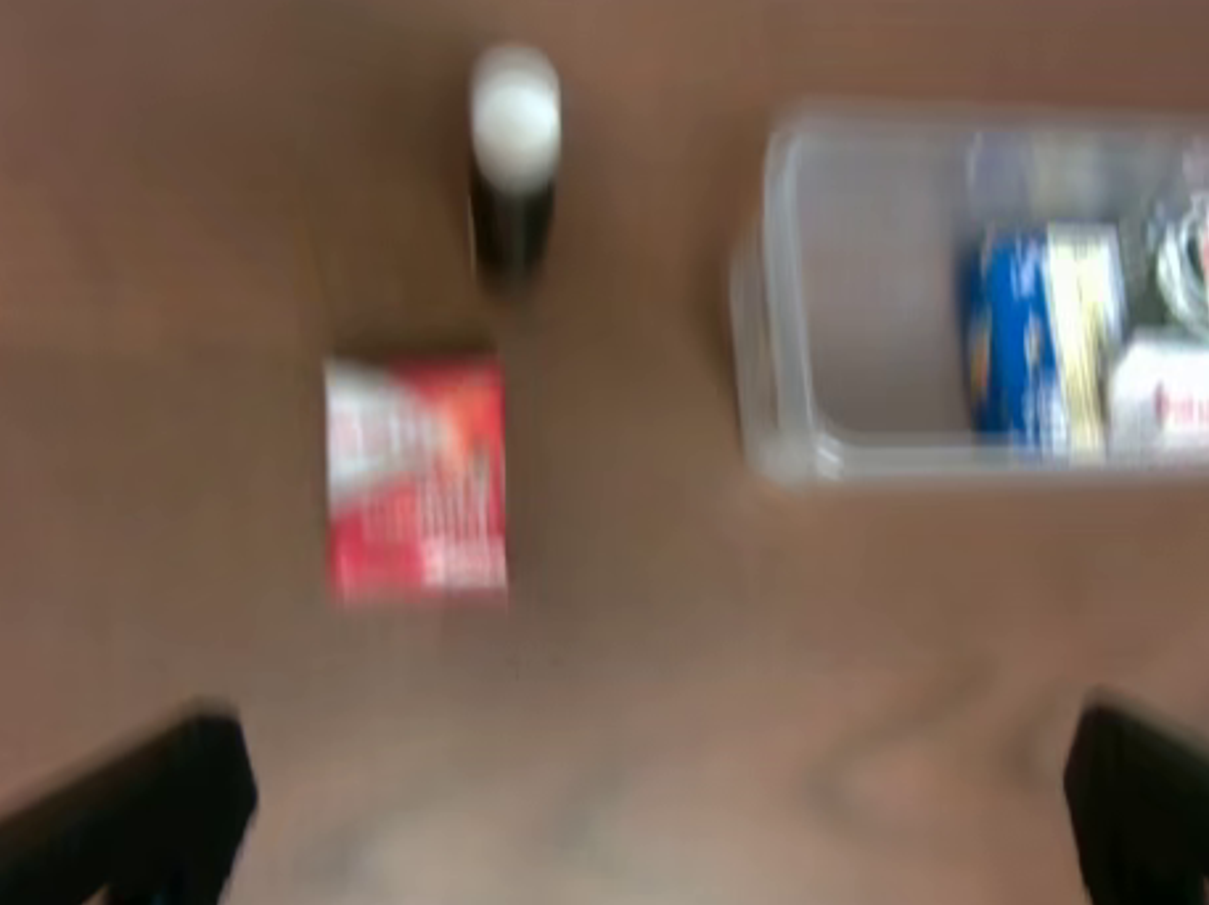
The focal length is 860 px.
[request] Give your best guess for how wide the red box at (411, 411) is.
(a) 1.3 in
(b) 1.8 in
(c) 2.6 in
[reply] c
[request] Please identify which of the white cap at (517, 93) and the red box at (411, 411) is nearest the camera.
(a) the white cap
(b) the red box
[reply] a
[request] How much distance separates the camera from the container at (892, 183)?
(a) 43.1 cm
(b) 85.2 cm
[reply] a
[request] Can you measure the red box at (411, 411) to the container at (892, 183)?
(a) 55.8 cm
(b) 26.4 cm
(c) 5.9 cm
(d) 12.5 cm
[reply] b
